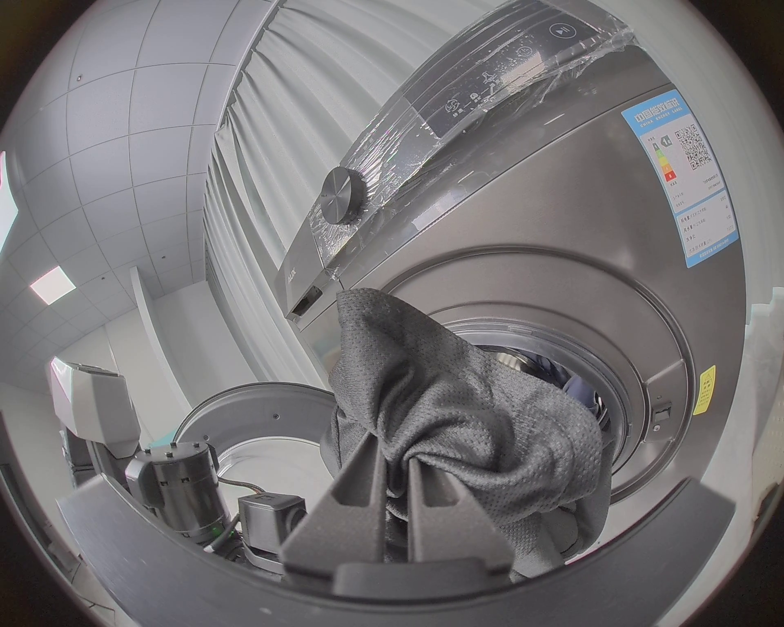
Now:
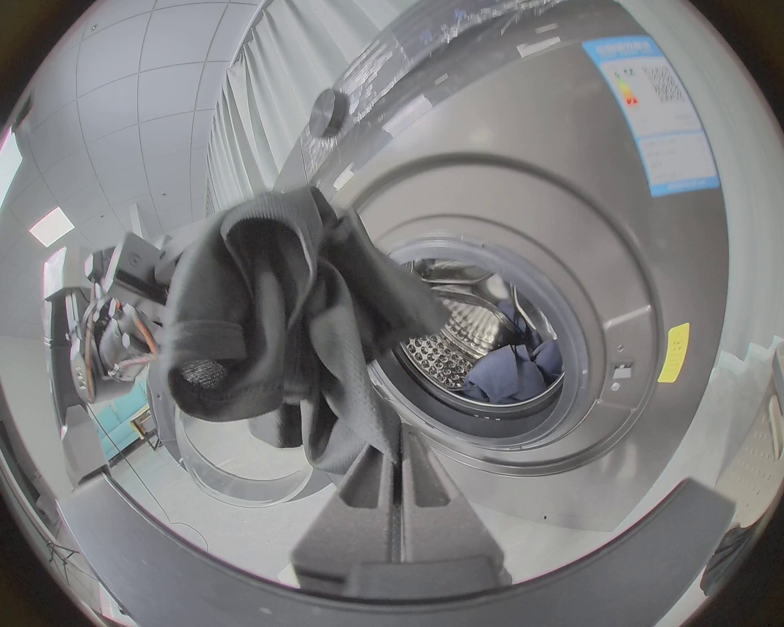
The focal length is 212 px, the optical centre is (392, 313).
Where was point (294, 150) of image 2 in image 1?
[302, 229]
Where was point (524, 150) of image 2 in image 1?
[564, 238]
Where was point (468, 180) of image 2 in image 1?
[507, 268]
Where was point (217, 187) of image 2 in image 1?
[217, 251]
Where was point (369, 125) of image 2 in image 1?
[393, 211]
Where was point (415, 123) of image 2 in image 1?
[445, 212]
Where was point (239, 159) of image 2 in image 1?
[238, 225]
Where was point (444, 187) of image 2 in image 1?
[481, 276]
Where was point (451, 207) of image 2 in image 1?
[489, 295]
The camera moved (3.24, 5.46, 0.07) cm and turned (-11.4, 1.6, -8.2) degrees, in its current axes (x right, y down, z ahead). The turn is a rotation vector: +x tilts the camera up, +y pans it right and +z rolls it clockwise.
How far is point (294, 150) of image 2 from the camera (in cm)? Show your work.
Same point in image 1: (302, 229)
Lens distortion: too large to triangulate
Depth ~ 25.2 cm
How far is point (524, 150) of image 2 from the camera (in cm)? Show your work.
Same point in image 1: (564, 238)
Lens distortion: too large to triangulate
Depth ~ 10.9 cm
